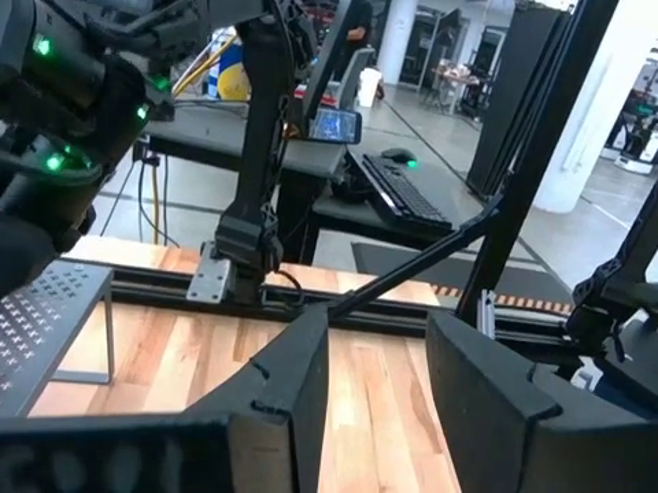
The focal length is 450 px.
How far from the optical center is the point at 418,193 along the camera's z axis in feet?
3.442

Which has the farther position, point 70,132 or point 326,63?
point 326,63

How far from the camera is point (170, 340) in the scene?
60.5 cm

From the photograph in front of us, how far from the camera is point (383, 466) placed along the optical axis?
49.4cm

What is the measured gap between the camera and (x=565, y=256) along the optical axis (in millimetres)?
3272

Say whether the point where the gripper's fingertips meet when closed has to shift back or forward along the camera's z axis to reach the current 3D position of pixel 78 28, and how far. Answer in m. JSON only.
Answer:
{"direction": "forward", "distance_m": 0.143}

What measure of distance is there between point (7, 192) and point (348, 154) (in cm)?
98.5

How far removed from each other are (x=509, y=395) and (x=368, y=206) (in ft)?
3.135

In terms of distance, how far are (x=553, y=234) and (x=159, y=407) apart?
12.316ft

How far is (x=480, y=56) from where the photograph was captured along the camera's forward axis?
15.651 feet

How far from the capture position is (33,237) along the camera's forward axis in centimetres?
24.9

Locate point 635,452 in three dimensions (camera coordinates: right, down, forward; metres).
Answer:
(0.029, 0.020, 0.041)

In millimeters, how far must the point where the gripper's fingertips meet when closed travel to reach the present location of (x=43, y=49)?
235

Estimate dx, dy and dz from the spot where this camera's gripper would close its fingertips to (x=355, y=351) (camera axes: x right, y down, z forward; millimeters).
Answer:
(27, 137, 554)

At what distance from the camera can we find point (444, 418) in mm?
90

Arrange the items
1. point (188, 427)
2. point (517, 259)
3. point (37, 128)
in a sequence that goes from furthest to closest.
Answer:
1. point (517, 259)
2. point (37, 128)
3. point (188, 427)

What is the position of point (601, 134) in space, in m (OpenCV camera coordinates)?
(2.314, -0.949, 3.684)

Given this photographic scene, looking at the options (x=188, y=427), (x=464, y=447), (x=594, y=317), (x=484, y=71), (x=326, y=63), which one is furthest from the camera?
(x=484, y=71)

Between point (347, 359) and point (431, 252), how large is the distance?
0.651 feet

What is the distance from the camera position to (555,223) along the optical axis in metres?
3.855

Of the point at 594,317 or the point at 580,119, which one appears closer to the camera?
the point at 594,317

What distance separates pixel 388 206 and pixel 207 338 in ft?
1.628

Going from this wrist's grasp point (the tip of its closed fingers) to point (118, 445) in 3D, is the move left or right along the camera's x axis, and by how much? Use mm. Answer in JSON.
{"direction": "left", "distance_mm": 30}

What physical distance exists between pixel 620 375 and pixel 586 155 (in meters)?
3.219

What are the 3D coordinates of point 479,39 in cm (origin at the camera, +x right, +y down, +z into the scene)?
(162.6, -224.6, 474.8)

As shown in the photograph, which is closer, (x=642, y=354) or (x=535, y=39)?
(x=642, y=354)

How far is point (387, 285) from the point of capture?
675 millimetres
